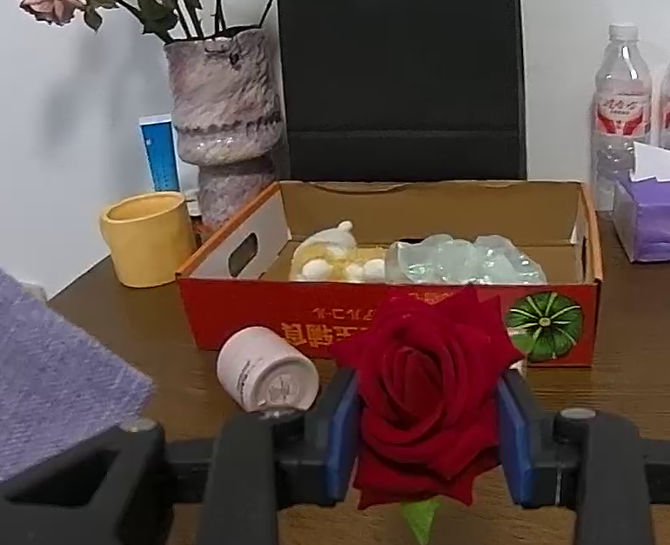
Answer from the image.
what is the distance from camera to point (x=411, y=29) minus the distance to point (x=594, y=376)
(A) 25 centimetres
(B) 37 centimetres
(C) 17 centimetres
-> (C) 17 centimetres
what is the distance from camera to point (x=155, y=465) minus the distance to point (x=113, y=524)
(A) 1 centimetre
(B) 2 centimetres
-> (B) 2 centimetres
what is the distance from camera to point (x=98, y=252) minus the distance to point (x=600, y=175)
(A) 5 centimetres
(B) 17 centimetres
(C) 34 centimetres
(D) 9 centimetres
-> (C) 34 centimetres
